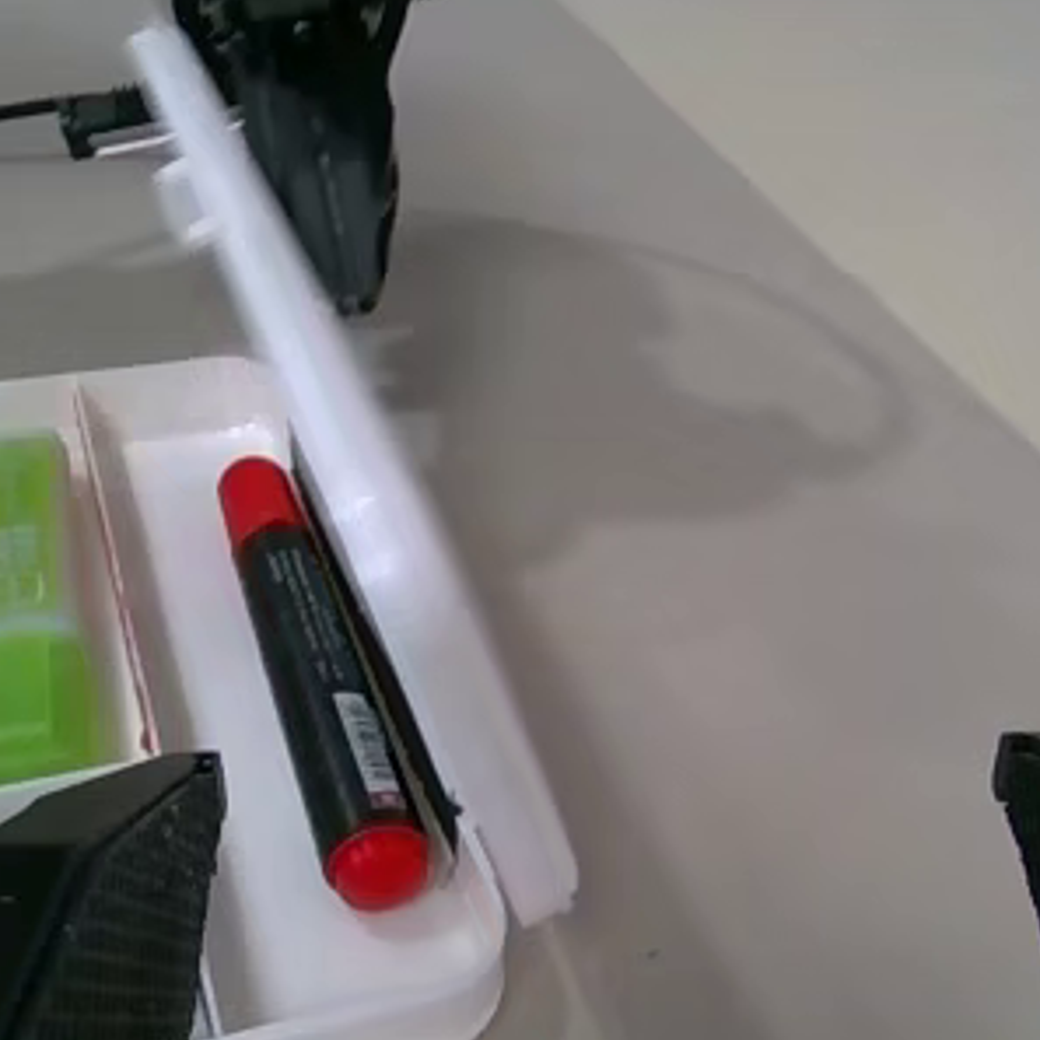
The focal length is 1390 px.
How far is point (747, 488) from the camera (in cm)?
33.7
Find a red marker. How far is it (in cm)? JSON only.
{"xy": [372, 842], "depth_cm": 22.1}
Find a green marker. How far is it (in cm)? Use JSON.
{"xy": [22, 702], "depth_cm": 24.1}
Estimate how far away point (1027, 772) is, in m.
0.101
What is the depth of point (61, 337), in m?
0.367
